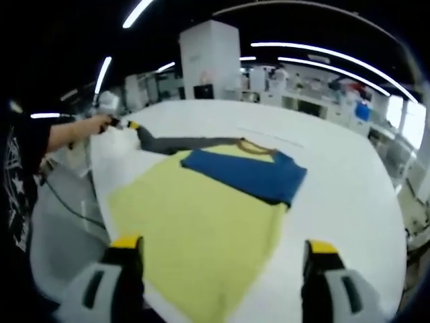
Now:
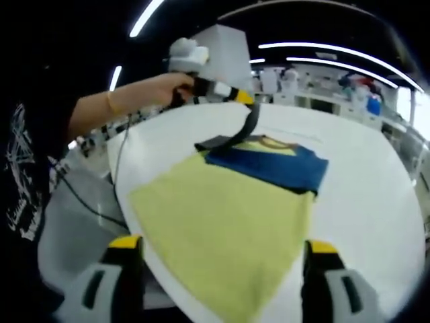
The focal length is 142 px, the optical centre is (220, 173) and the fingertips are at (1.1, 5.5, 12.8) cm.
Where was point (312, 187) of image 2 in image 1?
[285, 198]
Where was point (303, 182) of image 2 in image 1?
[277, 192]
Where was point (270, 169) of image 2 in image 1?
[245, 176]
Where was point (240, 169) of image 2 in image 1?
[214, 176]
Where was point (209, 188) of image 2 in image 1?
[182, 194]
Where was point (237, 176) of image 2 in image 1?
[211, 183]
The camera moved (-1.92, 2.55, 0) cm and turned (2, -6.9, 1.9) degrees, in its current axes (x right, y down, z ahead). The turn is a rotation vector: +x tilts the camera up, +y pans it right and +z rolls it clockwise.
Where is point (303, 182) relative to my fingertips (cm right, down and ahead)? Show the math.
In image 1: (277, 192)
Lens distortion: large, but it mostly cancels out here
Without the rotation = (277, 192) rotated by (-2, 6.9, -1.9) degrees = (299, 196)
Disparity in y = 196 − 182 = 14 px
Pixels from centre = 196 − 173 = 23 px
Depth = (focal length × move down − pixels from centre × move ahead) / disparity = (142 × 2.55 − 23 × 0) / 14 = (362.1 − 0) / 14 = 362.1 / 14 = 25.9 cm
Right of the camera ≈ 17.3 cm
Down from the camera ≈ 1.7 cm
From the fingertips = (right, down, depth) − fingertips = (17.3, 1.7, 25.9) − (1.1, 5.5, 12.8) = (16.2, -3.8, 13.1) cm
Would the fingertips close on that exact spot? no
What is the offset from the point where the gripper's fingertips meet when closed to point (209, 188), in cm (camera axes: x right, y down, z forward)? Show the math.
In image 1: (182, 194)
Lens distortion: too large to triangulate
Depth by eye ≈ 29.6 cm
Right of the camera = (x − centre x) × depth / focal length = (209 − 220) × 29.6 / 142 = -2.3 cm
Down from the camera = (y − centre y) × depth / focal length = (188 − 173) × 29.6 / 142 = 3.1 cm
From the fingertips = (right, down, depth) − fingertips = (-2.3, 3.1, 29.6) − (1.1, 5.5, 12.8) = (-3.4, -2.4, 16.8) cm
Would the fingertips close on that exact spot? no
